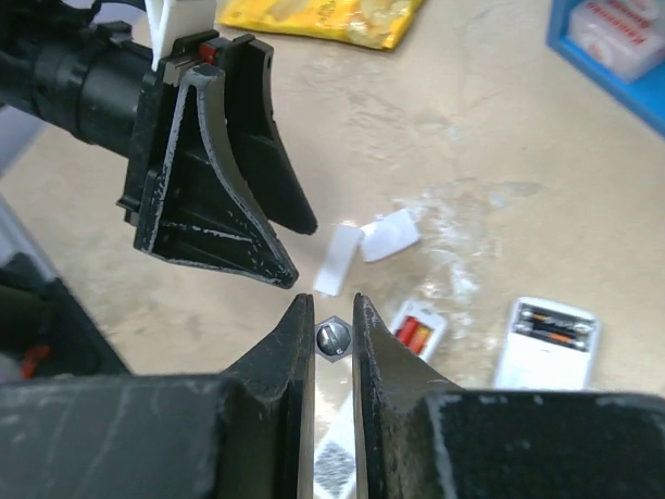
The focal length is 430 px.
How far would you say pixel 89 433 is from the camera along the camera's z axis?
32 millimetres

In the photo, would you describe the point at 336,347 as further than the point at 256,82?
No

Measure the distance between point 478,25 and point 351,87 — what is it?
132mm

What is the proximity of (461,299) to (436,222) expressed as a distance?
6.7 cm

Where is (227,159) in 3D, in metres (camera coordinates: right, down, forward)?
(-0.050, -0.043, 0.203)

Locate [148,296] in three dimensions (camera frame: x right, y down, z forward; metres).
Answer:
(-0.180, 0.046, 0.419)

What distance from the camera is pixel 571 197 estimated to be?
1.039 feet

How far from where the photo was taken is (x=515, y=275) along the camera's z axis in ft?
1.020

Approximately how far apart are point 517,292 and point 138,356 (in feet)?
1.102

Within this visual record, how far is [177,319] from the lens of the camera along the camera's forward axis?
0.398 metres

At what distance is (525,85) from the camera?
1.186ft

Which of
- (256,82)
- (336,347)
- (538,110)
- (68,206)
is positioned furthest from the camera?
(68,206)

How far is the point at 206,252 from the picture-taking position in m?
0.233

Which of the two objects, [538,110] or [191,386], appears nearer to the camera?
[191,386]

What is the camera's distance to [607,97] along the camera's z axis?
33.4cm

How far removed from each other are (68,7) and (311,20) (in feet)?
0.920

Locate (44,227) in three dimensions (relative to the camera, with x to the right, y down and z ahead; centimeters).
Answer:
(-34.3, -2.6, 50.8)

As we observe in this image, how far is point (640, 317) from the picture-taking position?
0.902ft

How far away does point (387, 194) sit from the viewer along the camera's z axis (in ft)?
1.212

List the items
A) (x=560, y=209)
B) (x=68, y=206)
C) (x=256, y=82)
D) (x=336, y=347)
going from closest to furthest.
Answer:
(x=336, y=347), (x=256, y=82), (x=560, y=209), (x=68, y=206)

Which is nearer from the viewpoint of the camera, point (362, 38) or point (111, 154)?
point (362, 38)

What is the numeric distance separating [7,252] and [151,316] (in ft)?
0.806

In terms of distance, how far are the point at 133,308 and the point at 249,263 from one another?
24.4 cm
